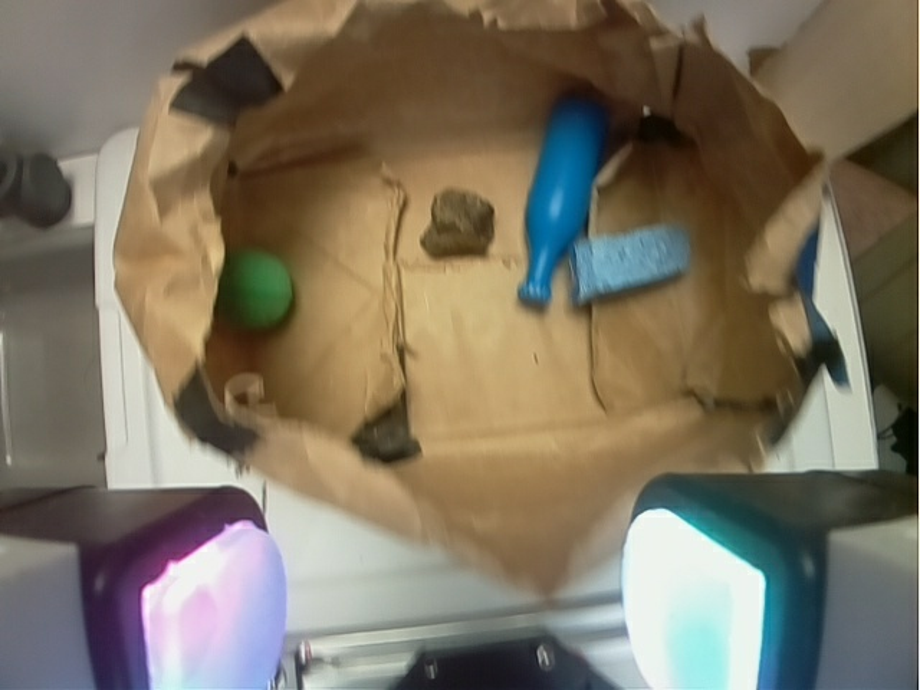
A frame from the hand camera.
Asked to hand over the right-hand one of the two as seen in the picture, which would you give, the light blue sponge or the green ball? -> The light blue sponge
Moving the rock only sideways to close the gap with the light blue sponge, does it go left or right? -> Right
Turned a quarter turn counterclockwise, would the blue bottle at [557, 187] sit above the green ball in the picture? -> Yes
